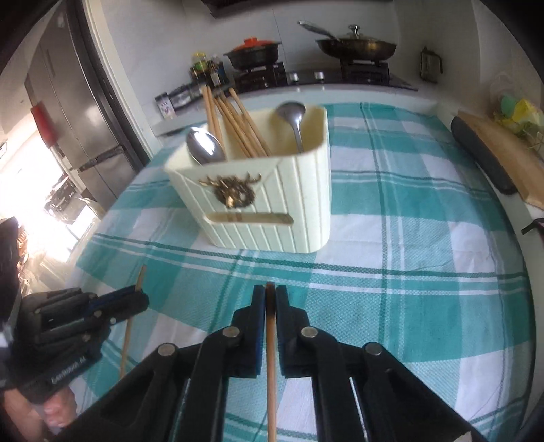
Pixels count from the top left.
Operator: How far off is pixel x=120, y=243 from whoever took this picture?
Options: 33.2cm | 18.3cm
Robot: 33.2cm
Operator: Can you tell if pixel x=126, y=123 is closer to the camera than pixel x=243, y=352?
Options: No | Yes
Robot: No
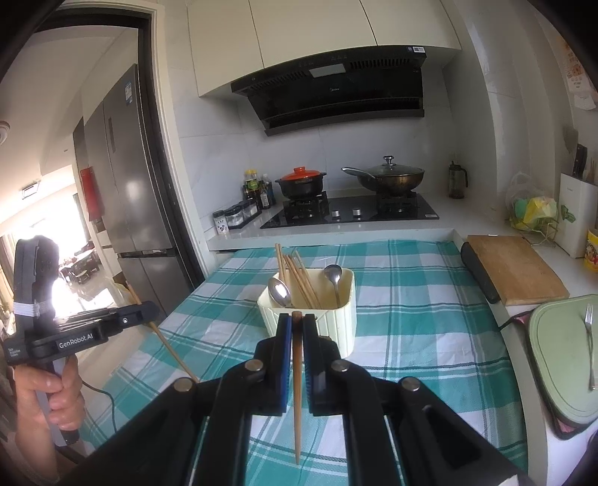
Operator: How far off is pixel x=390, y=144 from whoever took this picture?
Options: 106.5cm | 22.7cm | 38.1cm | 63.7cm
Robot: 106.5cm
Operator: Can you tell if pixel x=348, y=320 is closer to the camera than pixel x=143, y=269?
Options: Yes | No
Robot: Yes
